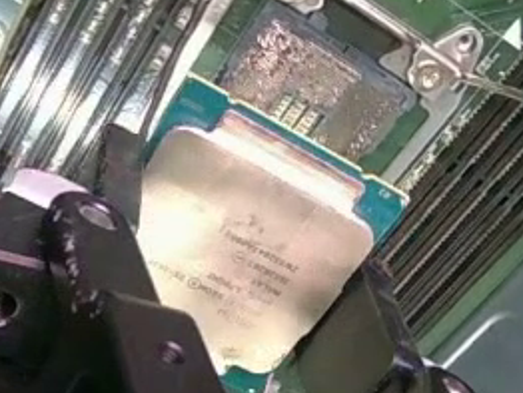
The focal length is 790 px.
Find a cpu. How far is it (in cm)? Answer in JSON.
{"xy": [256, 250], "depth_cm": 14.1}
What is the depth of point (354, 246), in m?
0.14
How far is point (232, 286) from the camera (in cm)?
14.5
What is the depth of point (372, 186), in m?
0.14
